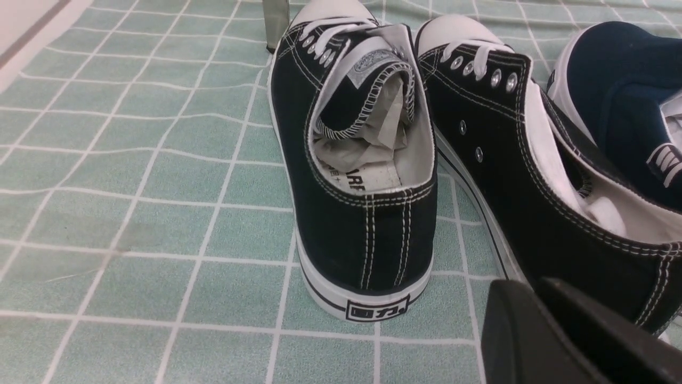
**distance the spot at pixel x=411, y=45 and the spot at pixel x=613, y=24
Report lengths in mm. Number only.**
218

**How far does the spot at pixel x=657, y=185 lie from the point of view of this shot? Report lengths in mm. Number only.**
238

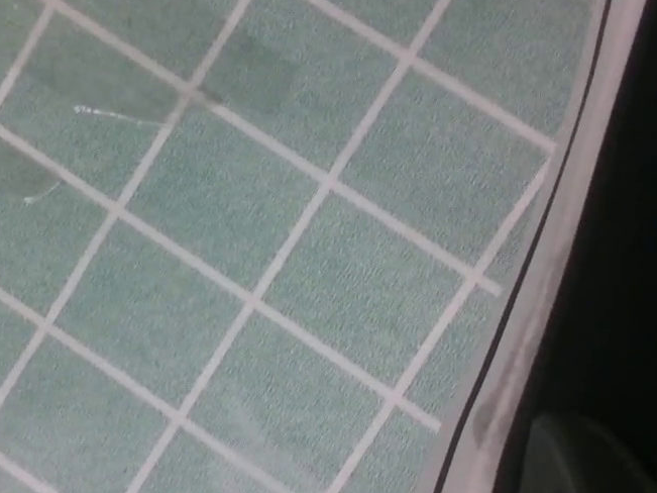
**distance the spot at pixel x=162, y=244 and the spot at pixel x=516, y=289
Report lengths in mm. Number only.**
100

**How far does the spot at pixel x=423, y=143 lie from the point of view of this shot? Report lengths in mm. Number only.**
257

